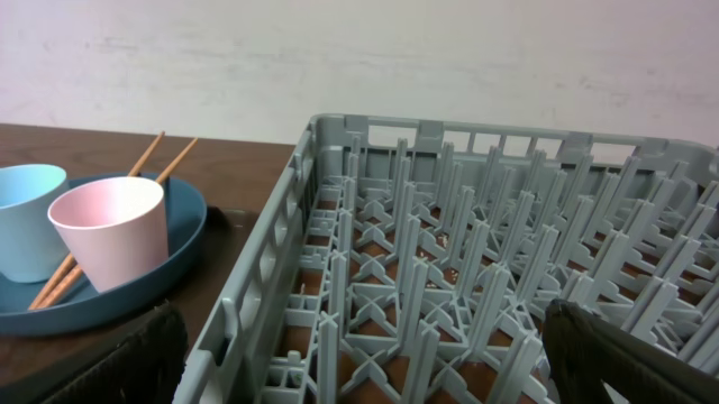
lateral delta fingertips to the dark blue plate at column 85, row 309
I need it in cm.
left: 18.7 cm

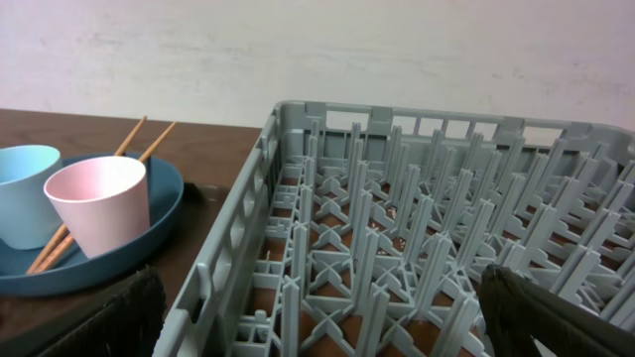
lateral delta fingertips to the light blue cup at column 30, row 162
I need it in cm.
left: 28.2 cm

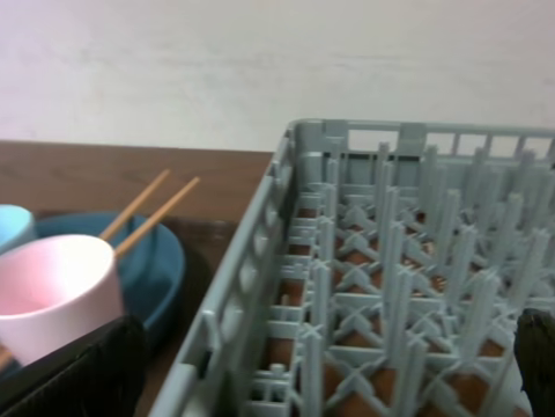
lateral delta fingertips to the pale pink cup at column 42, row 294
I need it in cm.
left: 19.1 cm

